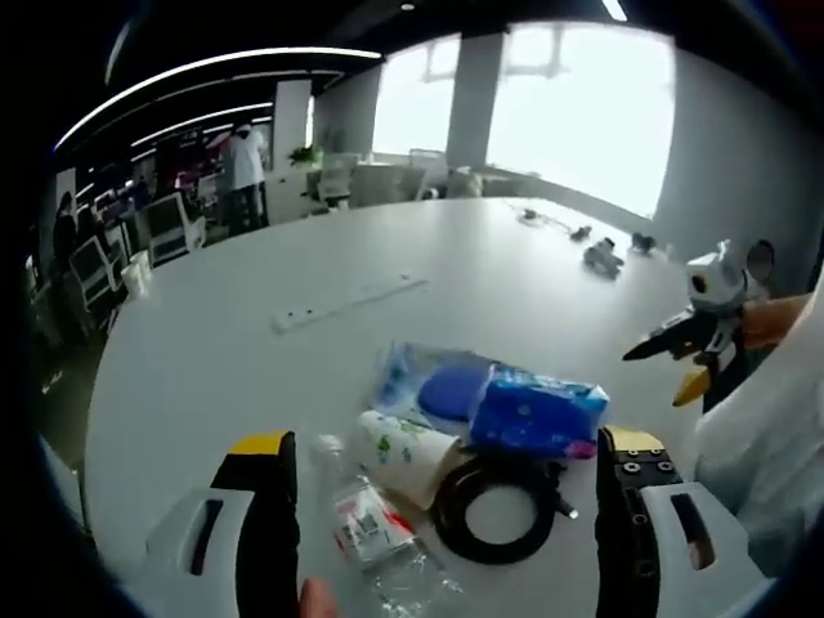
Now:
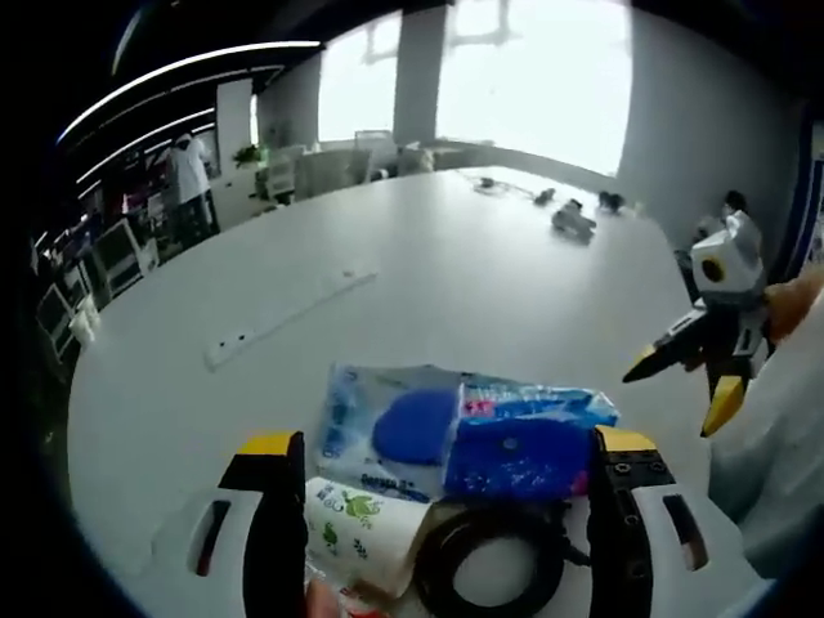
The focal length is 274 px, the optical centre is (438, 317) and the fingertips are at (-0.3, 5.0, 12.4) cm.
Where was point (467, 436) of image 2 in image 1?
[493, 396]
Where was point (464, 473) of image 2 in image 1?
[486, 426]
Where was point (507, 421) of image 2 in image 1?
[524, 390]
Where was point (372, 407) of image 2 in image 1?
[419, 373]
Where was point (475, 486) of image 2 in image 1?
[494, 435]
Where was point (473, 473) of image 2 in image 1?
[493, 426]
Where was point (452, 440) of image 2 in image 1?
[480, 401]
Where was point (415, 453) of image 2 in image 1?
[449, 410]
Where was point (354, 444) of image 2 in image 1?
[403, 398]
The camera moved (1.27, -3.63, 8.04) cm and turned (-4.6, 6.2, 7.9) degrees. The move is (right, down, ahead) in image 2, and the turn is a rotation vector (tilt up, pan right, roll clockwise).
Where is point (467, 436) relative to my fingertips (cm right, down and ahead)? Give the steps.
Match in image 1: (493, 396)
Lens distortion: too large to triangulate
Depth by eye ≈ 18.6 cm
Right of the camera ≈ 2.1 cm
Down from the camera ≈ 8.7 cm
Offset = (right, down, depth) - fingertips = (2.1, 8.7, 18.6) - (-0.3, 5.0, 12.4) = (2.4, 3.7, 6.2) cm
Between the fingers? no
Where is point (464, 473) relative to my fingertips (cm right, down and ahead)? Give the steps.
Match in image 1: (486, 426)
Lens distortion: too large to triangulate
Depth by eye ≈ 17.9 cm
Right of the camera ≈ 1.9 cm
Down from the camera ≈ 11.5 cm
Offset = (right, down, depth) - fingertips = (1.9, 11.5, 17.9) - (-0.3, 5.0, 12.4) = (2.2, 6.5, 5.5) cm
Between the fingers? no
